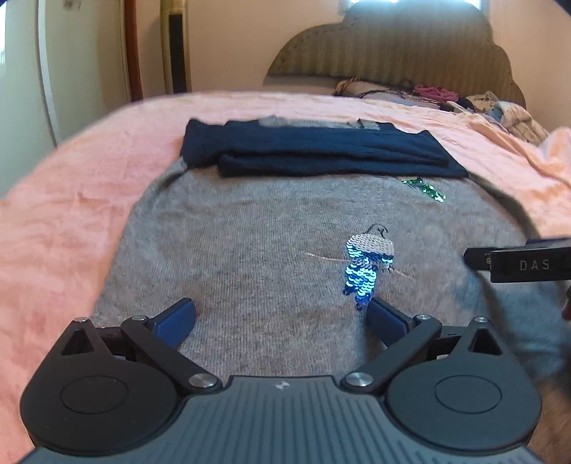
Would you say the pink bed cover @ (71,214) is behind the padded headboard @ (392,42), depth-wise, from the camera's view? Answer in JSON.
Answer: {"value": false}
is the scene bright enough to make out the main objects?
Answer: Yes, it's well lit and the main objects are easy to see.
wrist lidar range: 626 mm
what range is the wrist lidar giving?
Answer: 626 mm
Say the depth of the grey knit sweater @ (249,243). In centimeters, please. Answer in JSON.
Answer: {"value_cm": 18.4}
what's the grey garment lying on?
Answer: the pink bed cover
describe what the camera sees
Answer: A grey garment with a dark blue folded part and a blue sequin design lies on a pink bed, with a headboard behind and black gripper parts in the foreground.
